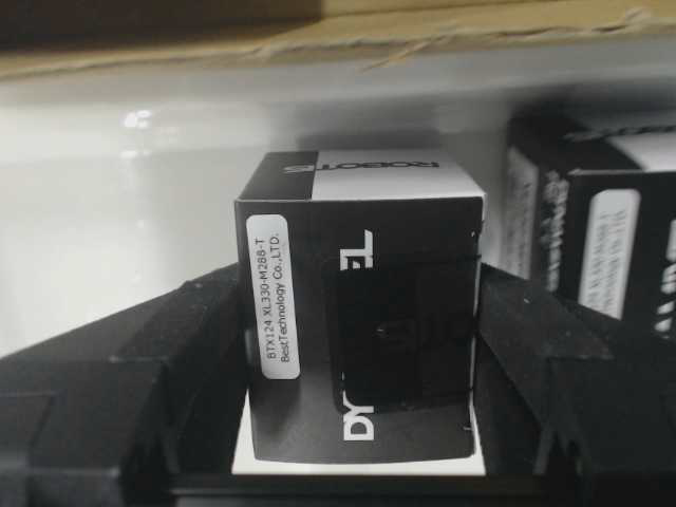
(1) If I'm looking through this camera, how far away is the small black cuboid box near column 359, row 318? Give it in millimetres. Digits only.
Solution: 137
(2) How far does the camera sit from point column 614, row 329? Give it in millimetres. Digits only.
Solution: 106
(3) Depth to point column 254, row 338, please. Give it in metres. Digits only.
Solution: 0.140
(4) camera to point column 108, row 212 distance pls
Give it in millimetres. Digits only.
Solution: 180
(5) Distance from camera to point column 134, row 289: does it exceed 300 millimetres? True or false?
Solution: False
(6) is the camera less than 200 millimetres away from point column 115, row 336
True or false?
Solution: True
